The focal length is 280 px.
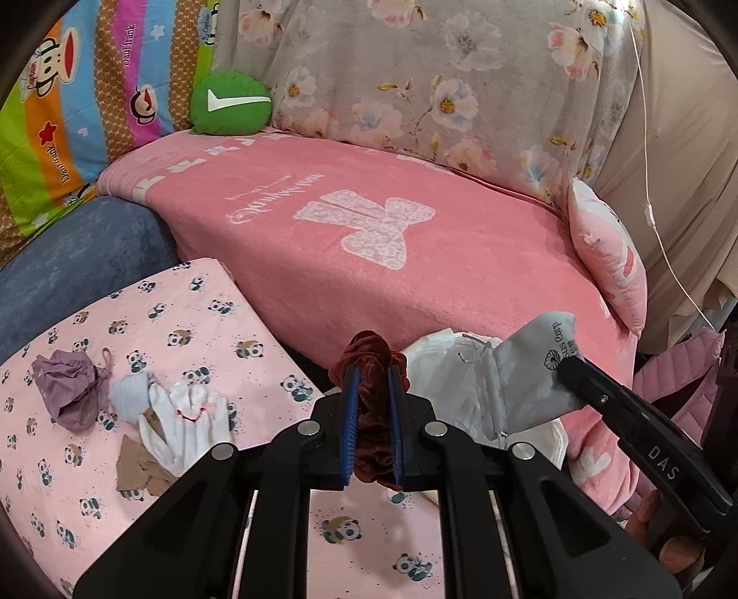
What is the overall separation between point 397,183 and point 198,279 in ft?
1.698

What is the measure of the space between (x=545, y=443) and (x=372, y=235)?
1.355 feet

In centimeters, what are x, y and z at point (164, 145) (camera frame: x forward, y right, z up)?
(66.1, -72.3, 53.6)

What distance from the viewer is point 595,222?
0.504 meters

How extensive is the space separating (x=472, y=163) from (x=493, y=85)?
28.7cm

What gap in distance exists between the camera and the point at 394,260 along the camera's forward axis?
0.429 m

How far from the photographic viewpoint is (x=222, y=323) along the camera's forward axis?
1.092 ft

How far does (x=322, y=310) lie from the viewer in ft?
1.472

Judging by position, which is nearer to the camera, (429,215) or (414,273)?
(414,273)

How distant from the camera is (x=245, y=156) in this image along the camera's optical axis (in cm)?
66.8

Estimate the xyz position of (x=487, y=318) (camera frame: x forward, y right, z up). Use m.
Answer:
(0.382, 0.159, -0.023)

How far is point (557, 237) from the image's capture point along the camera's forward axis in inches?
26.10

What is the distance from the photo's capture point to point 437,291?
1.312ft

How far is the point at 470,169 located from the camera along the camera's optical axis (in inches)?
33.14

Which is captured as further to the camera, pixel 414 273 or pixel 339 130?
pixel 339 130

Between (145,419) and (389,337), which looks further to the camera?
(389,337)

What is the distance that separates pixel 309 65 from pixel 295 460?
1.127 m
